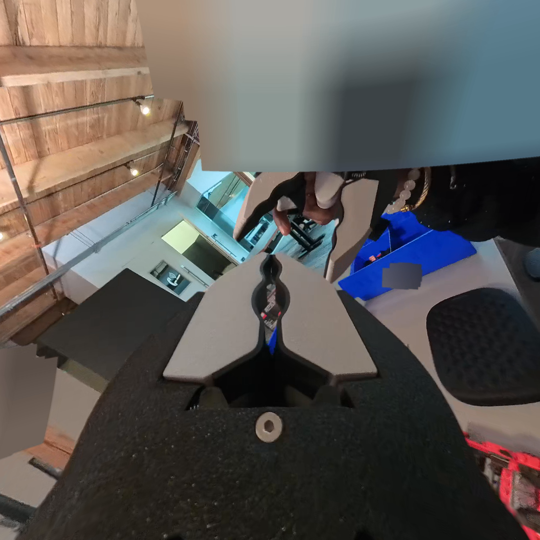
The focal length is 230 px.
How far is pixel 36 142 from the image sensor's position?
2.630 m

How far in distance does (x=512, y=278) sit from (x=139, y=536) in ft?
1.745

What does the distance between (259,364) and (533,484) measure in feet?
1.060

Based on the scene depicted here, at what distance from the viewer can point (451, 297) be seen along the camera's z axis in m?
0.412

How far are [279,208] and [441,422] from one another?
206mm

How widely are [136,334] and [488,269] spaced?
0.848 meters

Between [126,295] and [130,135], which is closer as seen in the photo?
[126,295]

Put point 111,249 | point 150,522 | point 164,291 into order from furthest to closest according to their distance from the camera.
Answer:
1. point 111,249
2. point 164,291
3. point 150,522

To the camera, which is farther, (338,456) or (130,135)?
(130,135)

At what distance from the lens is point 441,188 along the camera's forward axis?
24.8cm

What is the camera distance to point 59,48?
7.069 feet

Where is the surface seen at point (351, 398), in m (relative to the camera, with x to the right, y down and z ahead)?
(0.021, 0.033, 0.059)

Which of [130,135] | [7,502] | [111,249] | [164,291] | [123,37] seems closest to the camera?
[164,291]

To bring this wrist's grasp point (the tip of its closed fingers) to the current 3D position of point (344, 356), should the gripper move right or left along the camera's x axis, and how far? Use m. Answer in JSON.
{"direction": "right", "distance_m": 0.023}

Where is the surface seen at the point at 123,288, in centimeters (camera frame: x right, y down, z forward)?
(-47.2, 5.8, 73.0)

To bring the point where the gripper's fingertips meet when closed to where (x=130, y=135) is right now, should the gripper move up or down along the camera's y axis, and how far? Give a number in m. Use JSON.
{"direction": "up", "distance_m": 2.167}

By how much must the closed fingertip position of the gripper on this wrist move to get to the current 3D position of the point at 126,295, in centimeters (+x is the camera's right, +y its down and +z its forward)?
(-45.5, 8.8, 57.4)

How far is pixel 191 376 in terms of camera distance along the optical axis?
0.211ft

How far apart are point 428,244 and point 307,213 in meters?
0.361

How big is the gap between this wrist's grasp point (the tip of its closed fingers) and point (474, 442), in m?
0.330

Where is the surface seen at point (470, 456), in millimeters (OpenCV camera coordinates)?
(43, 40, 49)

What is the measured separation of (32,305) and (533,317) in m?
7.198

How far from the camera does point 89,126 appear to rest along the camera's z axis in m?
3.046

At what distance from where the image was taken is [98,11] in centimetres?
221.9

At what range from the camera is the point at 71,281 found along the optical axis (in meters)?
4.535

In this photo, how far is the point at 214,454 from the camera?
0.150 ft
